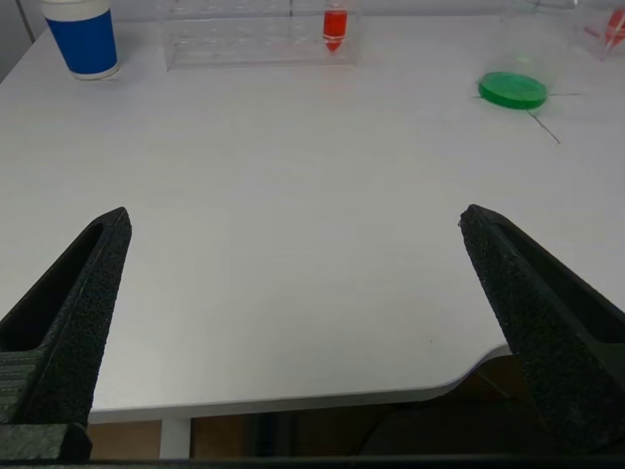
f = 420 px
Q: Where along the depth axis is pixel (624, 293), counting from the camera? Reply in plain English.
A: Roughly 31.5 cm from the viewpoint.
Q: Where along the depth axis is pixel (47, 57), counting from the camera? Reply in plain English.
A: Roughly 51.7 cm from the viewpoint.
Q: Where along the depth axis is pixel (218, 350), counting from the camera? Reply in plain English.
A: Roughly 25.8 cm from the viewpoint.
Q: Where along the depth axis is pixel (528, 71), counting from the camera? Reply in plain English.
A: Roughly 47.0 cm from the viewpoint.
